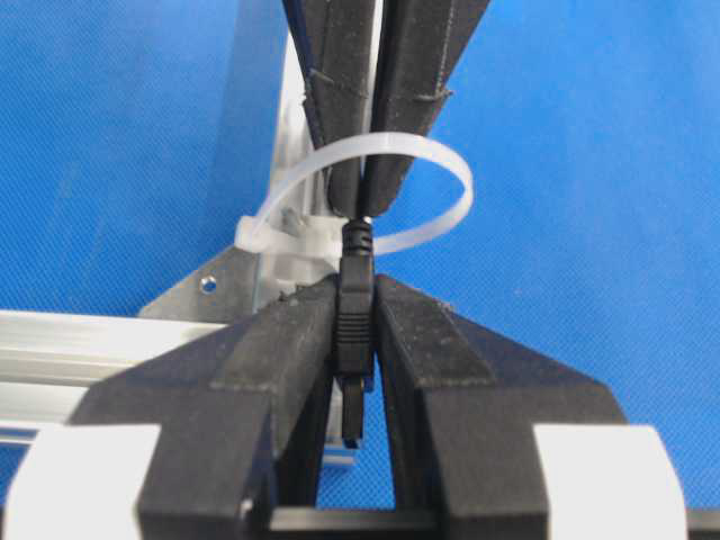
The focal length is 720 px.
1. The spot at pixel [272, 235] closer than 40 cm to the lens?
Yes.
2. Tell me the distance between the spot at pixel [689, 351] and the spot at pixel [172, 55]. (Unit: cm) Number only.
19.6
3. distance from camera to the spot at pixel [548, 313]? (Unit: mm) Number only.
217
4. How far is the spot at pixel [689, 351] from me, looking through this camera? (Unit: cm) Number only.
21.4
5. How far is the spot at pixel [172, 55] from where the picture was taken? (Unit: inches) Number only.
10.0
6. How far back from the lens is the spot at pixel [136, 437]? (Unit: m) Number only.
0.067
